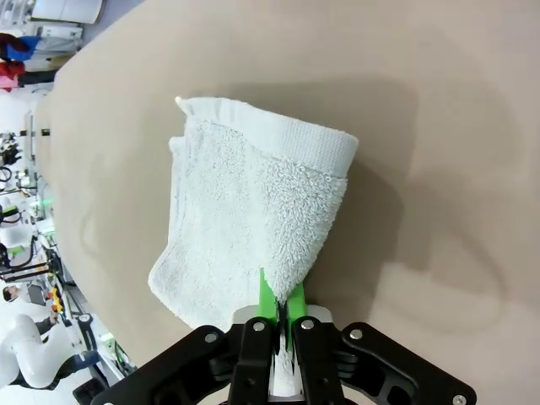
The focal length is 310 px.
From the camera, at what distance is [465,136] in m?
0.13

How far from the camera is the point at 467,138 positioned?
0.13 meters

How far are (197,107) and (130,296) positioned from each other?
344mm

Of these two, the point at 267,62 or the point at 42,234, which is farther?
the point at 42,234

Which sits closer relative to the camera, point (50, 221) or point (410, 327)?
point (410, 327)

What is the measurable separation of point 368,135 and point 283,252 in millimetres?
82

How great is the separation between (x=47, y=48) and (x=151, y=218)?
471.9cm

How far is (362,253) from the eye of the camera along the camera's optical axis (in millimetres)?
175

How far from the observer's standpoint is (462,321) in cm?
13.8

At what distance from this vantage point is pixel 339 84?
6.65 inches

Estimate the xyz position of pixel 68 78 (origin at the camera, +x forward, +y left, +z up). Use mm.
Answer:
(574, 486, 308)

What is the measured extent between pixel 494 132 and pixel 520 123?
0.049ft

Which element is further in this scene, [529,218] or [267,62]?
[267,62]

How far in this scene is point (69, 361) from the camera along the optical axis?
0.71m

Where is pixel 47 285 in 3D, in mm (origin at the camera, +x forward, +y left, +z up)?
(1966, 1822, -635)

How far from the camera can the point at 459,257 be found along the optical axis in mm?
138

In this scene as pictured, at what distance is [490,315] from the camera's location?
12.7cm
